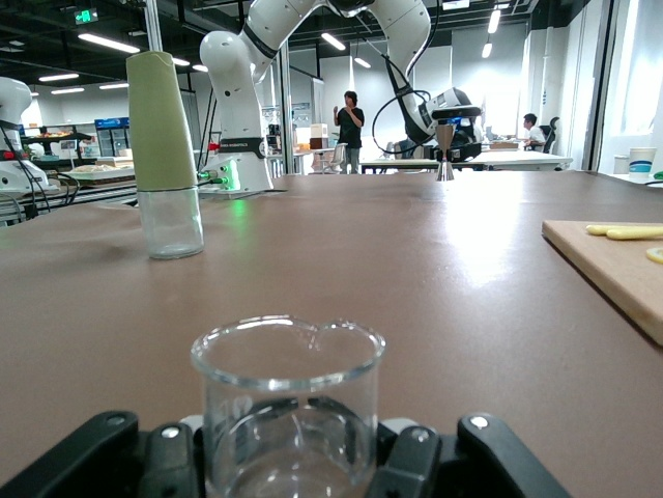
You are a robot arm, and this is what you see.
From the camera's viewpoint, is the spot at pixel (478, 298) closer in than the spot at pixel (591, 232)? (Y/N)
Y.

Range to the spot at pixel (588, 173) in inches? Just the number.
53.3

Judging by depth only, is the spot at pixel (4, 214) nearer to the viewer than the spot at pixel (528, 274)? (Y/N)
N.

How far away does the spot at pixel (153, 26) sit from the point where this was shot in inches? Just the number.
69.1

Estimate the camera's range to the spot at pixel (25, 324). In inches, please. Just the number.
12.4

